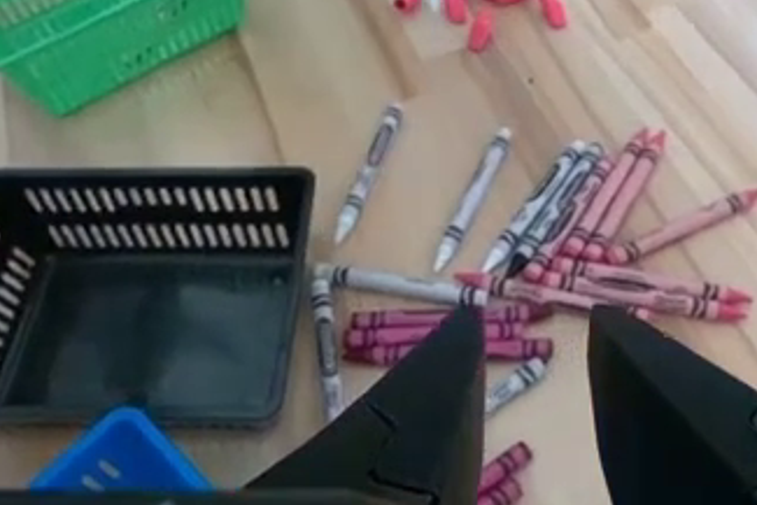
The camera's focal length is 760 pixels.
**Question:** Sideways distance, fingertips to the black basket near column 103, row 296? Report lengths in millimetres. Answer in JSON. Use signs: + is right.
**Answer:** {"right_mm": -187}

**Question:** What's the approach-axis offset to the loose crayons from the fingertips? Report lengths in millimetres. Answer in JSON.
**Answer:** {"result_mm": 233}

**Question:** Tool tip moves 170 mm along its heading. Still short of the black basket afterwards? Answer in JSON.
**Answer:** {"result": true}

